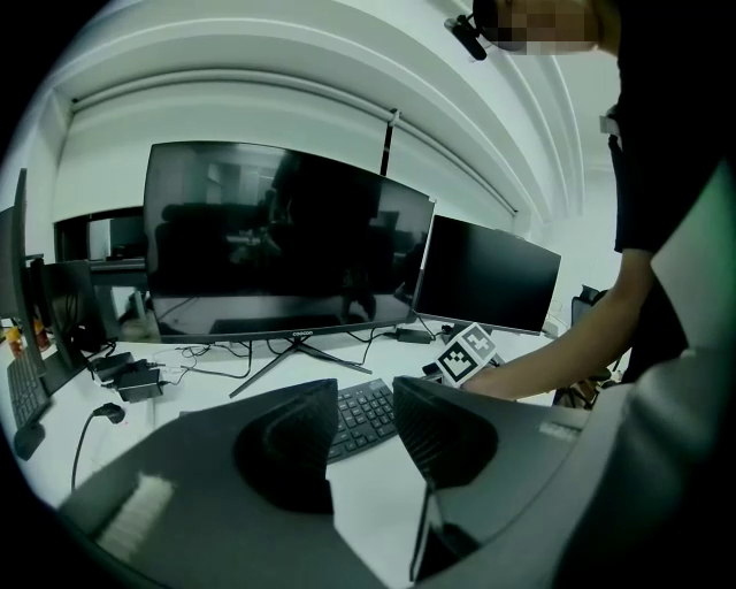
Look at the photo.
| pixel column 316, row 366 depth value (cm) | 42 |
| true distance pixel column 426, row 148 to pixel column 368, row 385 (cm) | 120 |
| pixel column 377, row 220 z-depth (cm) | 36 |
